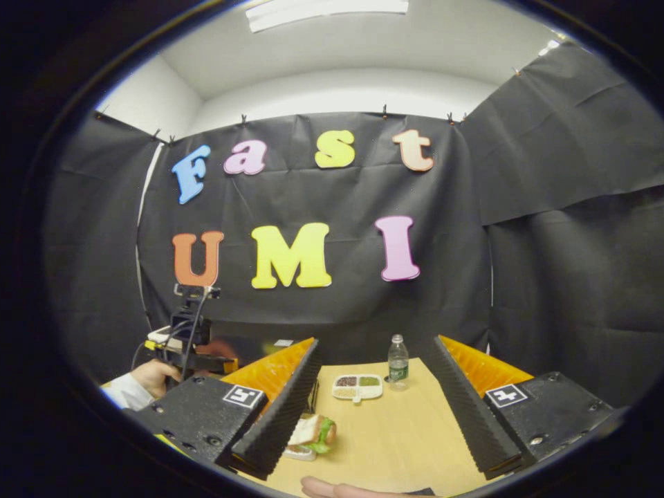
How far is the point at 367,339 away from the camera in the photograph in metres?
0.882

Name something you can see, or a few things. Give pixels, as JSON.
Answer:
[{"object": "desk", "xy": [393, 435]}]

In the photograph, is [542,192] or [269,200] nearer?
[542,192]

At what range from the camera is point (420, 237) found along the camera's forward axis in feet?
2.988

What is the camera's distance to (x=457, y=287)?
2.809 ft

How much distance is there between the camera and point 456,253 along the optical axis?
0.880m

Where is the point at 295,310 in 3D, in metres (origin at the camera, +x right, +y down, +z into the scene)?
(-0.163, 0.296, 0.922)

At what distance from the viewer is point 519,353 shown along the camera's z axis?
0.560 meters

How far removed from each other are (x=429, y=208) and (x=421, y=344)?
2.290 feet

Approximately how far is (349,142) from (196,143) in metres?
0.919

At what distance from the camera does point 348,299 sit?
910 mm

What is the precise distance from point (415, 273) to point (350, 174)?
0.599 m

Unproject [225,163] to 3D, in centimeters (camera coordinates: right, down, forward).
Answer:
(-59.2, -51.5, 102.5)

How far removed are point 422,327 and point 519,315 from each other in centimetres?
43.3

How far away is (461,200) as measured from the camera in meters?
0.910

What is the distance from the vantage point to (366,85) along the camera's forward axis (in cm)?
118.2

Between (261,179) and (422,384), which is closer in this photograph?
(422,384)
